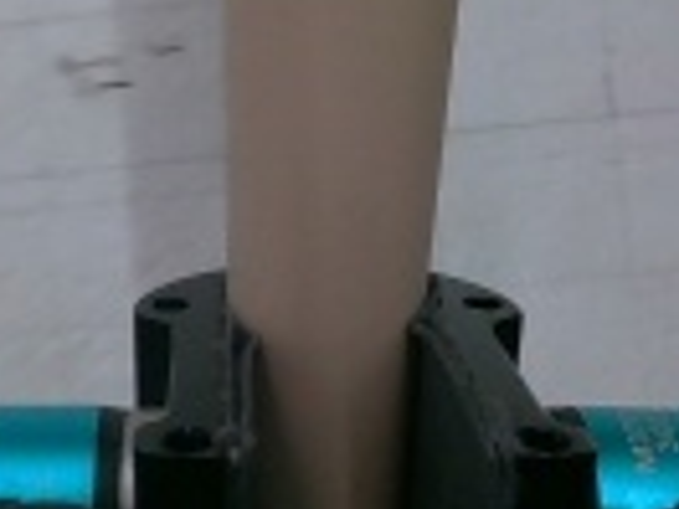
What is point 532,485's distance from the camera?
0.074 metres

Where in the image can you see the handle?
(342, 7)

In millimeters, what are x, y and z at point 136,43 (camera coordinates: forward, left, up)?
(142, 26, 27)

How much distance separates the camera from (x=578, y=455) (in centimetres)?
7.5

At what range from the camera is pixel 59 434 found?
74mm

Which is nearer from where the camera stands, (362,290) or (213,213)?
(362,290)

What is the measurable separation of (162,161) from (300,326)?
0.064 metres

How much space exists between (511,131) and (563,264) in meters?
0.018

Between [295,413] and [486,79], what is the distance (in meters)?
0.073

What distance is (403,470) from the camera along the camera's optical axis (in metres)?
0.090

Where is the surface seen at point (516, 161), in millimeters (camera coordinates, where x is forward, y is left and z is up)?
(144, -22, 11)

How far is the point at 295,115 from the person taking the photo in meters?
0.080

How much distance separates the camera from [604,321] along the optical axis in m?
0.144

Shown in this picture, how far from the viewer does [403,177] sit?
8.2cm

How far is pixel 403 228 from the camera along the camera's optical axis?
0.275ft
